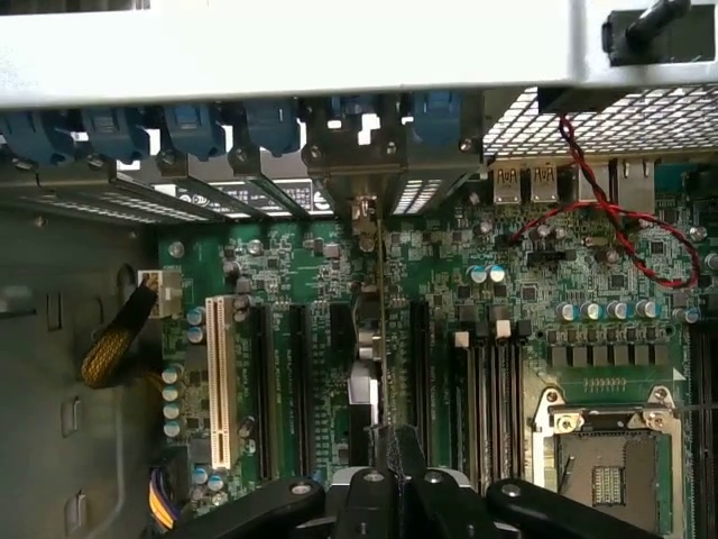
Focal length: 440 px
Find the real distance, not the image one, between the spot at x=282, y=450 and the spot at x=523, y=62. In cm, please. Digits only. 21.4
Find the real distance, not the image one, between the spot at x=546, y=137 and the spot at x=672, y=421. In cm, please. Digits only. 16.7
Find the real distance, not the image one, between the spot at x=77, y=79 and the spot at x=172, y=290. In cm, please. Digits only. 15.1
How much distance separates the camera from the spot at x=282, y=450 (cm)? Digits only. 23.2
What is the depth value of the spot at x=659, y=176 (cm)? Digits only. 21.5
